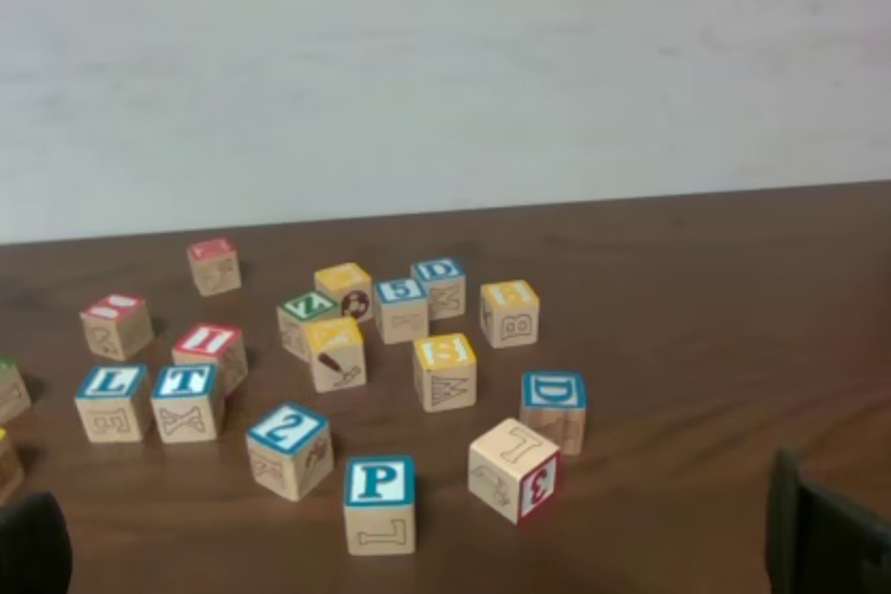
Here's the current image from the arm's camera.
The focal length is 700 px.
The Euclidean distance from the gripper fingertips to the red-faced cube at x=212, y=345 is 0.32 m.
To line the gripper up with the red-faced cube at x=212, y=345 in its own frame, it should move 0.12 m to the left and 0.12 m down.
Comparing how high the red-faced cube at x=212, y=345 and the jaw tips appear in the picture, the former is higher.
